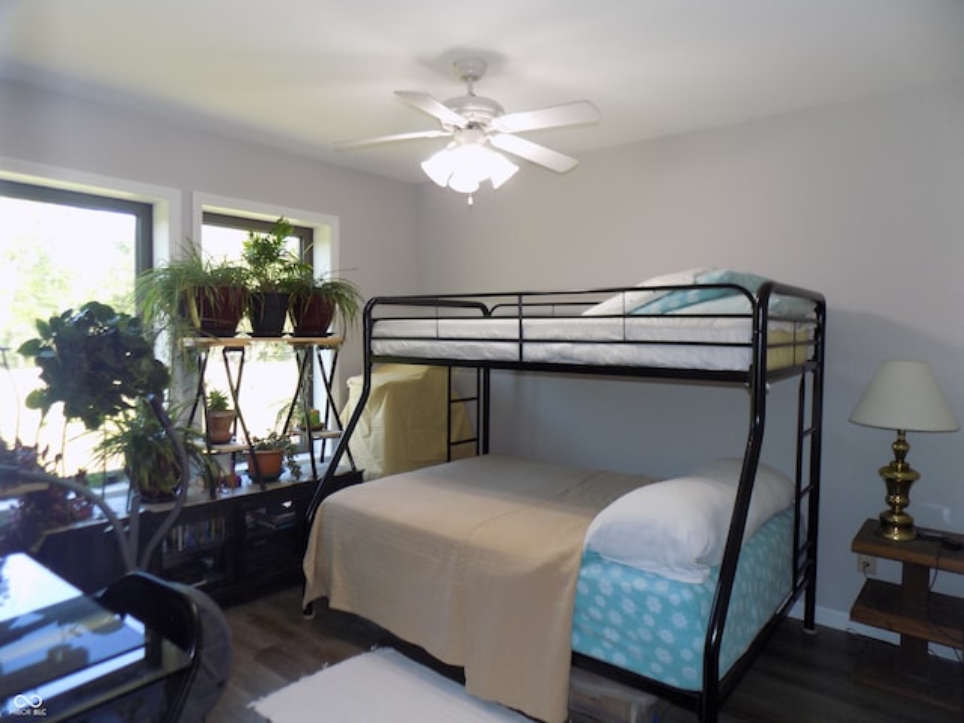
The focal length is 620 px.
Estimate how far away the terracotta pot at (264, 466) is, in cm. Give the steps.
Opposite edges: (245, 456), (284, 456)
Real span ≈ 19.2 cm
Span in the image = 284 − 245 = 39 px
Depth = focal length × real span / span in the image = 620 × 19.2 / 39 = 305.2 cm
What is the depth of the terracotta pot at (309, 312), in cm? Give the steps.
Opposite edges: (289, 312), (334, 312)
Real span ≈ 22.4 cm
Span in the image = 334 − 289 = 45 px
Depth = focal length × real span / span in the image = 620 × 22.4 / 45 = 308.6 cm
